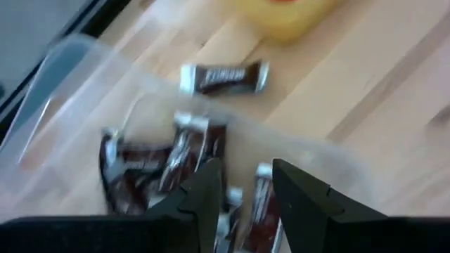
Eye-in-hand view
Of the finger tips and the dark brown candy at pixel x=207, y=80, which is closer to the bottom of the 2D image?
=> the finger tips
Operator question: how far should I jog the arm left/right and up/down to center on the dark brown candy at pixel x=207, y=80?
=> left by 0.028 m, up by 0.027 m
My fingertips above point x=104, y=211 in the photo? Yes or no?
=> yes
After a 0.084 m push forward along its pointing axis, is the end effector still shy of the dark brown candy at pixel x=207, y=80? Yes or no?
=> yes
